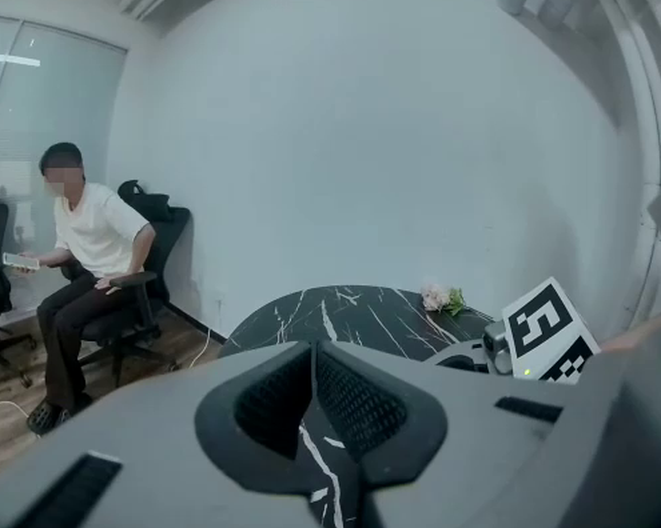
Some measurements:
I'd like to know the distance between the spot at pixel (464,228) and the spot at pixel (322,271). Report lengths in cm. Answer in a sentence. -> Taking depth into account, the spot at pixel (464,228) and the spot at pixel (322,271) are 58.9 cm apart.
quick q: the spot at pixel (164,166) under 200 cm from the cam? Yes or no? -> yes
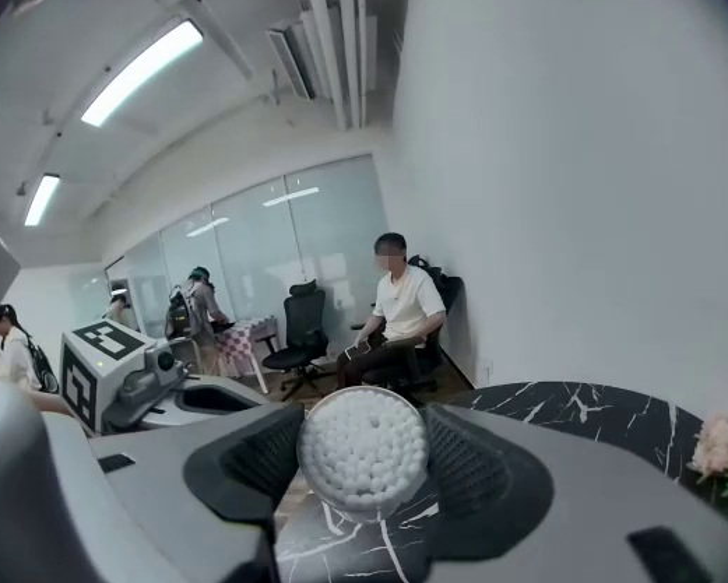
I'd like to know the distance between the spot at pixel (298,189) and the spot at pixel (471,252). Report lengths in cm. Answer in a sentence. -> Taking depth into account, the spot at pixel (298,189) and the spot at pixel (471,252) are 225.5 cm apart.
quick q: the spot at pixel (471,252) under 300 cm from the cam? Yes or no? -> yes
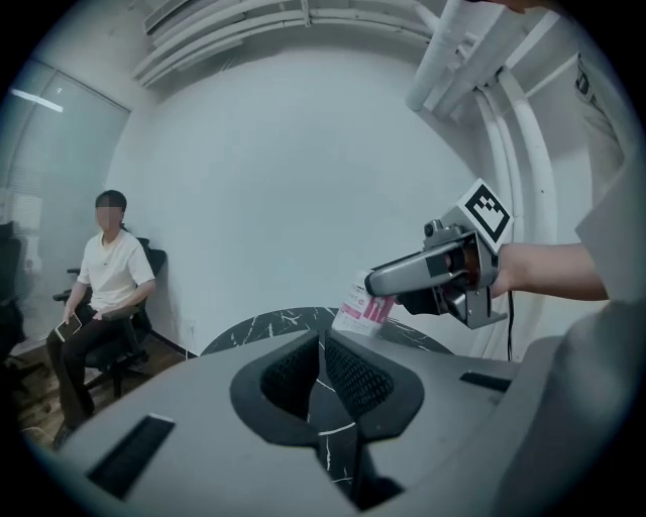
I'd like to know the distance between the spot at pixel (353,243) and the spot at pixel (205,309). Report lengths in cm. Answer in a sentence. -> Taking depth into account, the spot at pixel (353,243) and the spot at pixel (205,309) are 107.2 cm apart.
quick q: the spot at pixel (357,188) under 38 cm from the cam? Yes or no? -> no
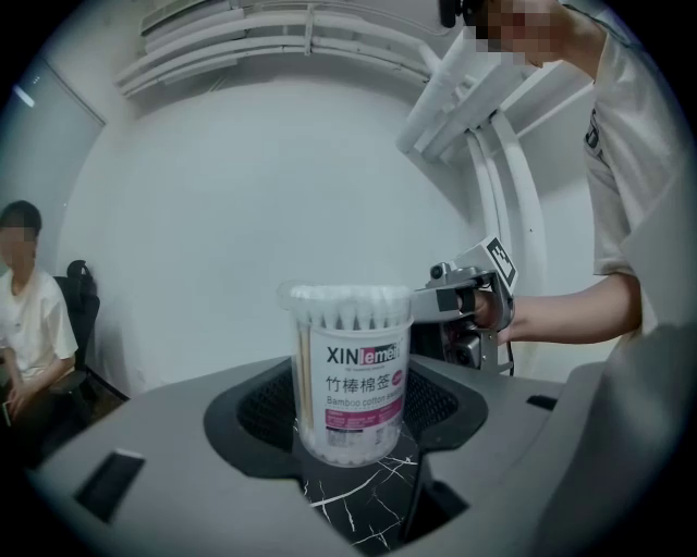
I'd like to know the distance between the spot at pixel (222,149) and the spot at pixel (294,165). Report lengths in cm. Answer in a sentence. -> Taking depth into account, the spot at pixel (222,149) and the spot at pixel (294,165) are 53.4 cm apart.
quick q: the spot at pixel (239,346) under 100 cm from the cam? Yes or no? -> yes
